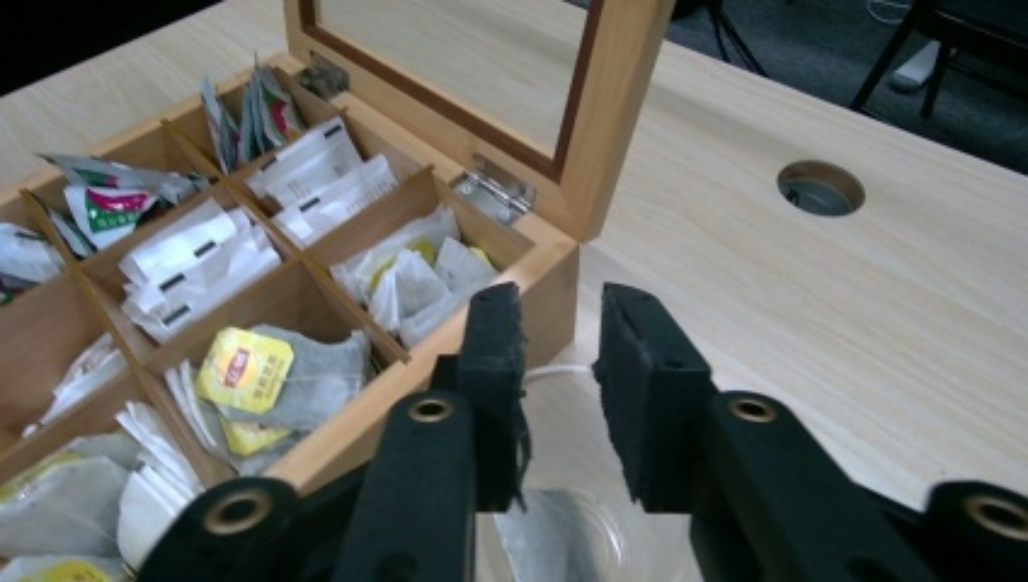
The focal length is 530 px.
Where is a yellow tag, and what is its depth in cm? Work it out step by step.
Location: (248, 360)
Endpoints: (205, 359), (282, 380)
Size in pixels = √((282 - 205)² + (380 - 359)²) = 80 px
Physical size ≈ 3.1 cm
Depth = focal length × physical size / size in pixels = 530 × 3.1 / 80 = 20.5 cm
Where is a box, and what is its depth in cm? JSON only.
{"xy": [522, 180], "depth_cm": 22.0}
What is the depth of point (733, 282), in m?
0.285
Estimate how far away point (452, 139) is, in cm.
24.0
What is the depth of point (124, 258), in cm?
22.9
